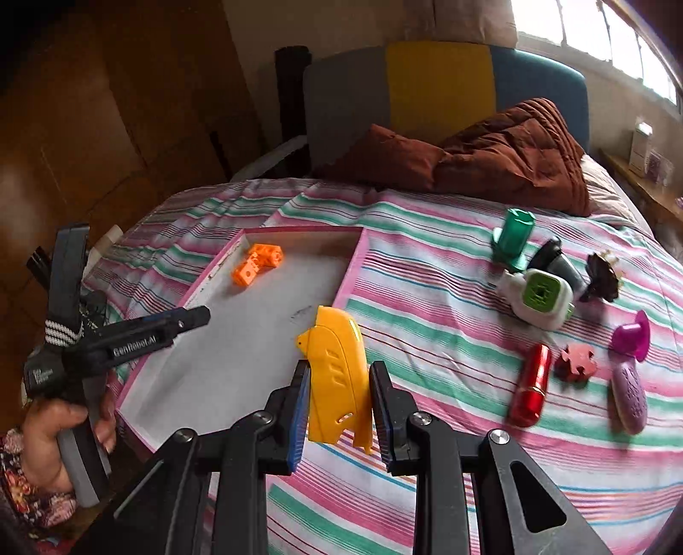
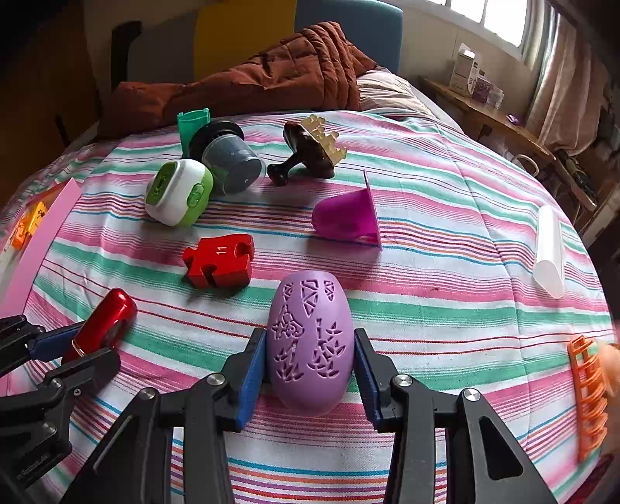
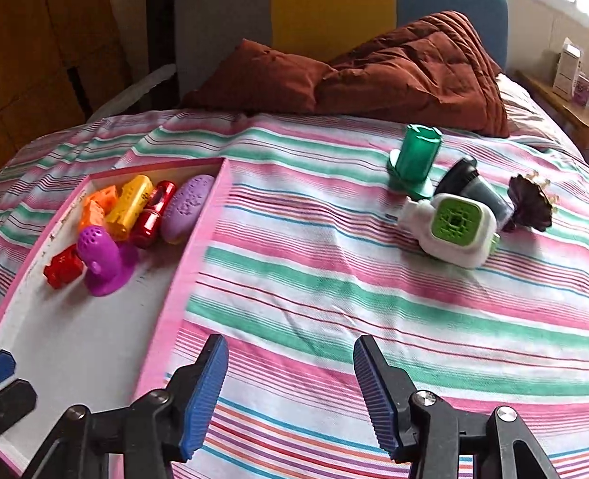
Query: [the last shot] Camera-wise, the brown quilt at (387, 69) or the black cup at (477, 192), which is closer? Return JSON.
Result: {"result": "black cup"}
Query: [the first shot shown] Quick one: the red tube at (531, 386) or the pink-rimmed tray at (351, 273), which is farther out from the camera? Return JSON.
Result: {"result": "pink-rimmed tray"}
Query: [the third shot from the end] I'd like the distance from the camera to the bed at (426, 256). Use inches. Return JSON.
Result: {"result_in": 11.3}
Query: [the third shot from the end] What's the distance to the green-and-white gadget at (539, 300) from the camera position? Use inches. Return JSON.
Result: {"result_in": 7.3}
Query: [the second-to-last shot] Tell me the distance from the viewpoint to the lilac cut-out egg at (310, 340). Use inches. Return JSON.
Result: {"result_in": 3.9}
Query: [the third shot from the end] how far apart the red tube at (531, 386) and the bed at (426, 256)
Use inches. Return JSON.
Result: {"result_in": 7.2}
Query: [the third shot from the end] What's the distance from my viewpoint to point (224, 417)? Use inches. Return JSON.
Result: {"result_in": 7.7}
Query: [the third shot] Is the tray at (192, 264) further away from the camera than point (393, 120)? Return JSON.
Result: {"result": false}
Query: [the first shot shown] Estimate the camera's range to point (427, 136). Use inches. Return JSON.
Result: {"result_in": 29.9}
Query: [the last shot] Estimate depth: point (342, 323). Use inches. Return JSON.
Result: {"result_in": 7.1}
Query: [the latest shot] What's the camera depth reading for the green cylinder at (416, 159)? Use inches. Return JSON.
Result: {"result_in": 10.1}
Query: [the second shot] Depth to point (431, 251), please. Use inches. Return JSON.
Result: {"result_in": 6.8}
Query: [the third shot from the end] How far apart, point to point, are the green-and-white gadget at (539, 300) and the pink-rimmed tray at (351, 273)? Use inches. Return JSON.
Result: {"result_in": 7.2}
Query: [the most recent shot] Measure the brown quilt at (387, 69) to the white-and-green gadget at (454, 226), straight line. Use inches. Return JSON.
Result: {"result_in": 11.0}
